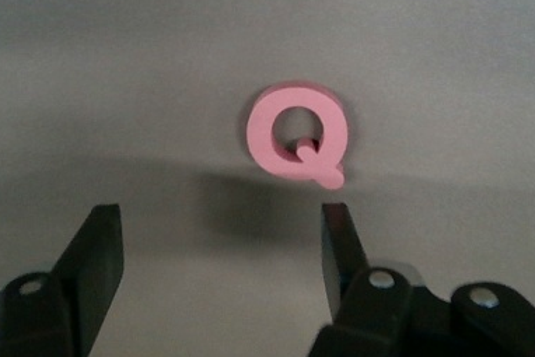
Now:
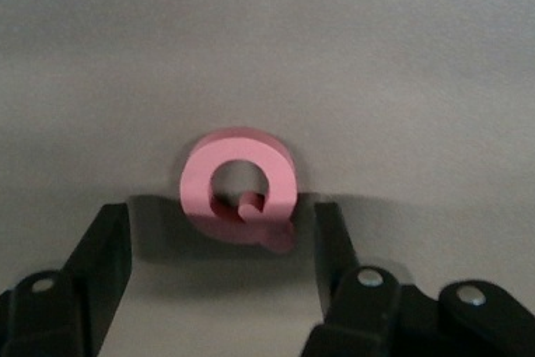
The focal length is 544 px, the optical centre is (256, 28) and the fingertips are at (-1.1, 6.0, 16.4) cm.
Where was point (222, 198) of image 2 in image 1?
[282, 141]
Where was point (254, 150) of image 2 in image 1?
[313, 100]
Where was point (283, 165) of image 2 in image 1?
[339, 117]
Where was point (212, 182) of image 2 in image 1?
[273, 126]
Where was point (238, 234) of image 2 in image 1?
[296, 171]
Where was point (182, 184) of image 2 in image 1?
[249, 126]
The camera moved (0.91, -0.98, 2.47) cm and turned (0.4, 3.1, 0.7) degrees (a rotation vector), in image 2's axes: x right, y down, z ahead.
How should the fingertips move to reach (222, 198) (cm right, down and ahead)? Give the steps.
Match in image 1: (282, 141)
Lens distortion: small
Without the rotation = (282, 141) rotated by (-0.4, -3.1, -0.7) degrees = (254, 145)
Parallax in y = 145 - 198 = -53 px
Pixels from centre = 145 - 28 = 117 px
Depth = (focal length * move down - pixels from centre * move ahead) / parallax = (544 * (-0.98) - 117 * 2.47) / (-53) = (-533.12 - 288.99) / (-53) = -822.11 / (-53) = 15.5 cm
Right of the camera = (x - centre x) * depth / focal length = (222 - 256) * 15.5 / 544 = -1.0 cm
Down from the camera = (y - centre y) * depth / focal length = (198 - 28) * 15.5 / 544 = 4.8 cm
Offset = (right, down, depth) - fingertips = (-1.0, 4.8, 15.5) - (-1.1, 6.0, 16.4) = (0.1, -1.2, -0.9) cm
Would the fingertips close on that exact spot? maybe
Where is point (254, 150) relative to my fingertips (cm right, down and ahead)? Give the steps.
Match in image 1: (313, 100)
Lens distortion: small
Without the rotation = (313, 100) rotated by (-0.4, -3.1, -0.7) degrees = (284, 103)
Parallax in y = 103 - 150 = -47 px
Pixels from centre = 103 - 28 = 75 px
Depth = (focal length * move down - pixels from centre * move ahead) / parallax = (544 * (-0.98) - 75 * 2.47) / (-47) = (-533.12 - 185.25) / (-47) = -718.37 / (-47) = 15.3 cm
Right of the camera = (x - centre x) * depth / focal length = (254 - 256) * 15.3 / 544 = -0.1 cm
Down from the camera = (y - centre y) * depth / focal length = (150 - 28) * 15.3 / 544 = 3.4 cm
Offset = (right, down, depth) - fingertips = (-0.1, 3.4, 15.3) - (-1.1, 6.0, 16.4) = (1.0, -2.6, -1.1) cm
Would the fingertips close on that exact spot? no
